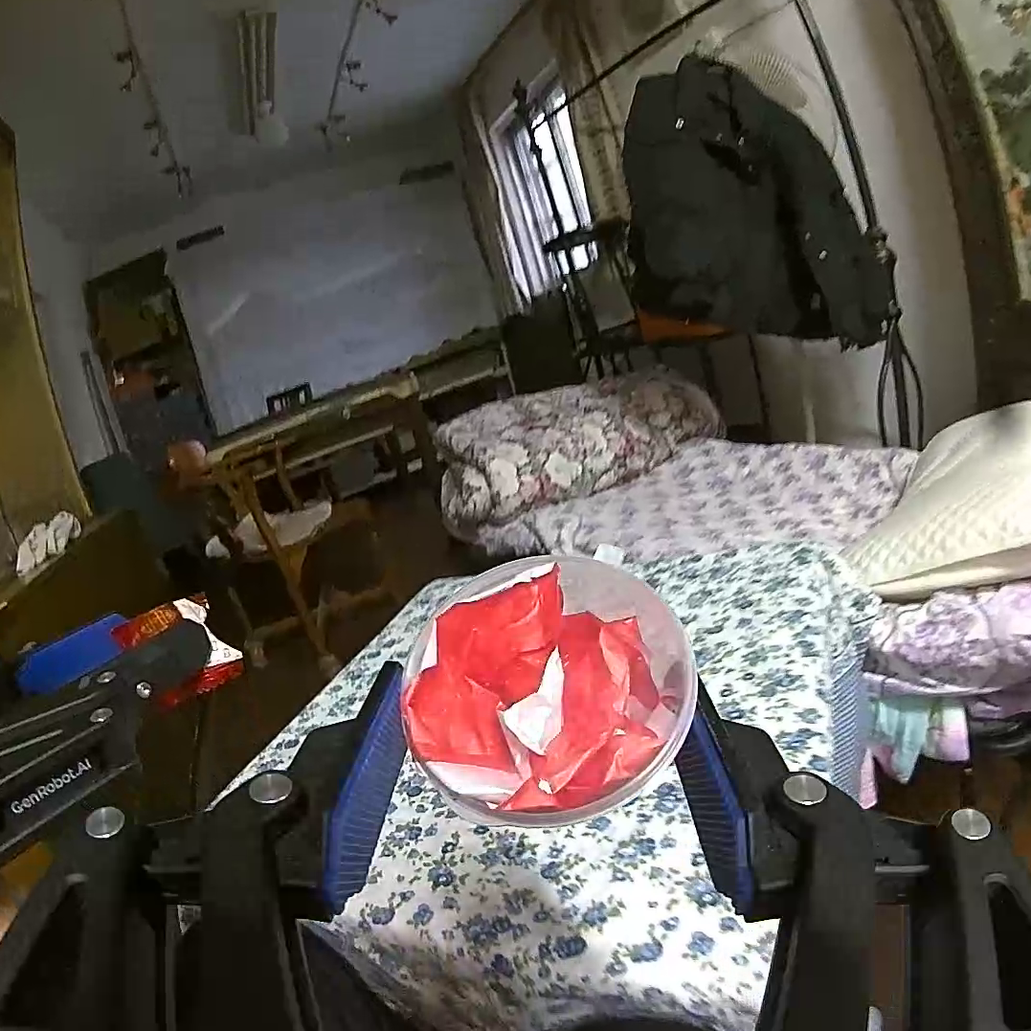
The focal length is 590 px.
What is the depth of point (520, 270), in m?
3.24
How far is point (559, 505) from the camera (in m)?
1.49
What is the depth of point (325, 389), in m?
3.38
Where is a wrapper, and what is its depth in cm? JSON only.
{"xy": [535, 706], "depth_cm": 10.2}
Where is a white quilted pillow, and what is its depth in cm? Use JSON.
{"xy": [1003, 499], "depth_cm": 51.5}
